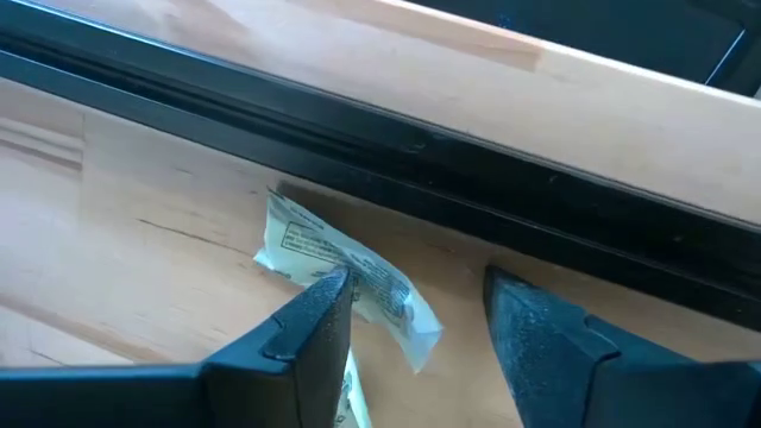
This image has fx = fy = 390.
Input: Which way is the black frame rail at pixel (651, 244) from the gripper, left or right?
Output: right
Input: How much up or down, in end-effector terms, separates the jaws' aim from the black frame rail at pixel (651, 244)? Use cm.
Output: up 2.2 centimetres
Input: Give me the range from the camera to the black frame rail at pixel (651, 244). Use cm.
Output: 8.1 centimetres
